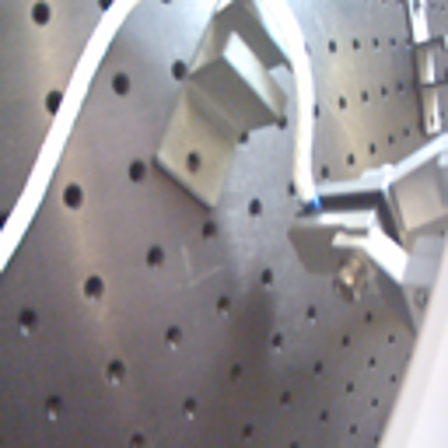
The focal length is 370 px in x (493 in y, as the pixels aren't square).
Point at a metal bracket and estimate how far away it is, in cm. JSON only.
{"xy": [229, 92], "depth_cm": 13.1}
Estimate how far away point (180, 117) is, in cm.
13.4
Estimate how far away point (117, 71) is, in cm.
12.3
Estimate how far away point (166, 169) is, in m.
0.13
